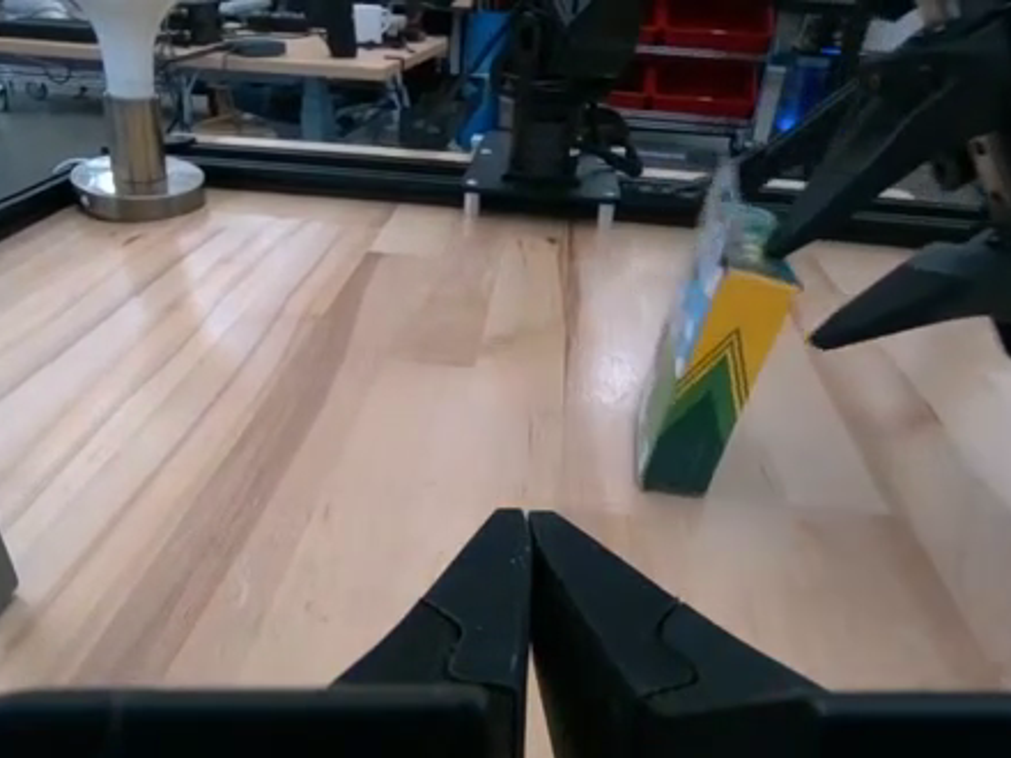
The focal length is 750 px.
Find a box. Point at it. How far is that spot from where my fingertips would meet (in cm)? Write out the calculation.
Where the fingertips would meet: pixel (529, 550), depth: about 11.0 cm
Box: pixel (738, 290), depth: about 25.0 cm
Ahead = object depth - fingertip depth = 25.0 - 11.0 = 14.0 cm
Right of the fingertips: about 8.4 cm
Down from the fingertips: about -6.3 cm
Total distance = sqrt(ahead^2 + right^2 + down^2) = sqrt(14.0^2 + 8.4^2 + (-6.3)^2) = 17.5 cm
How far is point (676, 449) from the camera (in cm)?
29.0
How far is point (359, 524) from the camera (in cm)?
27.8
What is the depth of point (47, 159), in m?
3.038
